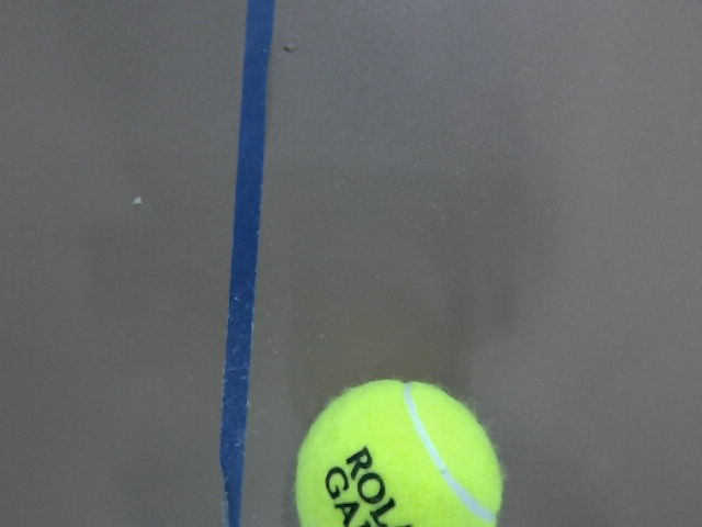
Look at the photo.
### Report the depth value at the point at (78, 123).
189 millimetres

### Need depth of the point at (238, 20) from the camera.
189 millimetres

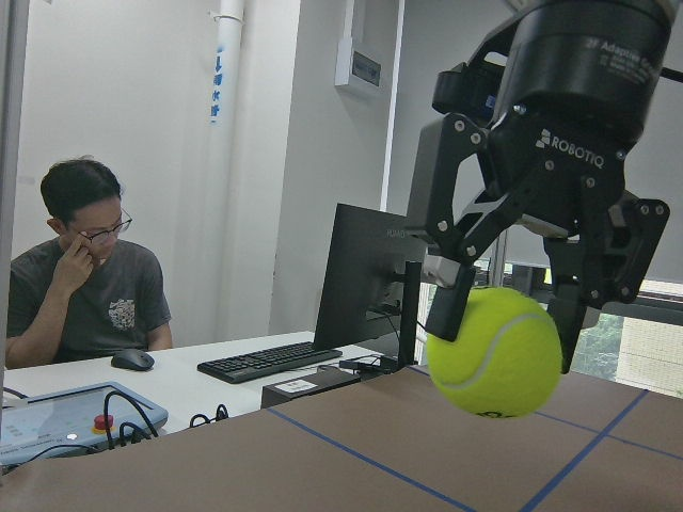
### Report the depth value at the point at (594, 318).
254 millimetres

### Need depth of the point at (75, 177) from the camera.
1277 millimetres

